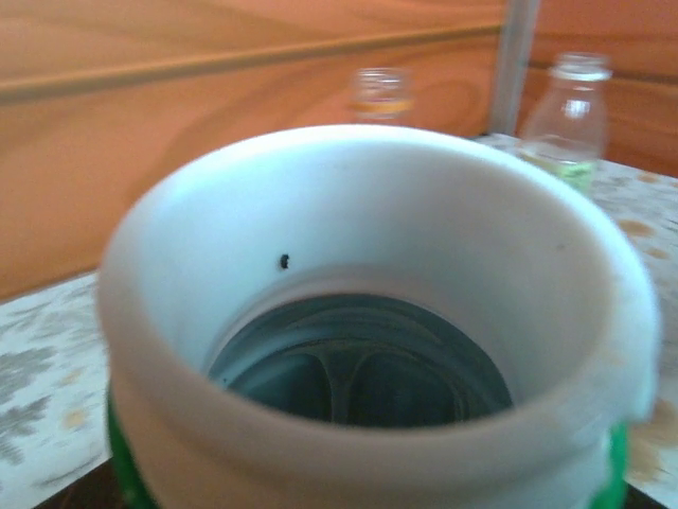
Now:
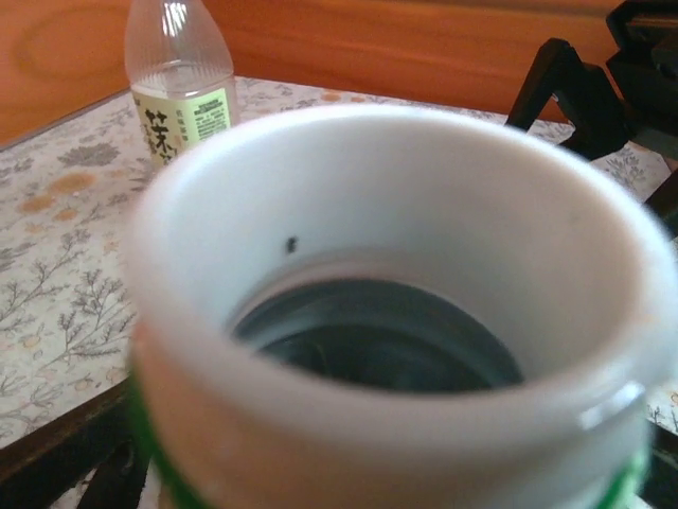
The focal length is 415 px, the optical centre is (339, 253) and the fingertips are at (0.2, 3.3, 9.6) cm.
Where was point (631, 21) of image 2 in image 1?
out of view
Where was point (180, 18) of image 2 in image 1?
[577, 109]
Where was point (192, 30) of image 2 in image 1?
[582, 119]
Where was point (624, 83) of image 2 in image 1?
out of view
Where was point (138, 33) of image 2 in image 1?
[543, 113]
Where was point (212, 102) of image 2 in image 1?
[579, 171]
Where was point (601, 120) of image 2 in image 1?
out of view
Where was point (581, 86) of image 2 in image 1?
out of view
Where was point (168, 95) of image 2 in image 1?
[551, 160]
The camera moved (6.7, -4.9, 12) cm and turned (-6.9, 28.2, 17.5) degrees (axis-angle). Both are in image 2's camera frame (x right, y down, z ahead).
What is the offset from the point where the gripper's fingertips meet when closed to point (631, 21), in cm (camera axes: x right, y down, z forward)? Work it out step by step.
In image 1: out of view, so can't triangulate
Depth ~ 17.4 cm
Right of the camera ~ 12.4 cm
Down from the camera ~ -9.8 cm
Offset = (right, down, depth) - fingertips = (12.4, -9.8, 17.4) - (0.2, 3.3, 9.6) = (12.2, -13.1, 7.8) cm
Between the fingers? no
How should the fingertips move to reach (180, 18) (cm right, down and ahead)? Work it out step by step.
In image 1: (577, 109)
Lens distortion: small
Corrected for the turn = (577, 109) rotated by (6.9, -28.2, -17.5) degrees = (303, 39)
Shift in x = 303 - 180 = 123 px
Pixels from centre = 303 - 339 = -36 px
Depth = (focal length * move right - pixels from centre * move ahead) / shift = (415 * 6.7 - (-36) * 12) / 123 = (2780.5 - (-432)) / 123 = 3212.5 / 123 = 26.1 cm
Right of the camera ~ -10.1 cm
Down from the camera ~ -15.0 cm
Offset = (right, down, depth) - fingertips = (-10.1, -15.0, 26.1) - (0.2, 3.3, 9.6) = (-10.3, -18.3, 16.5) cm
Between the fingers? no
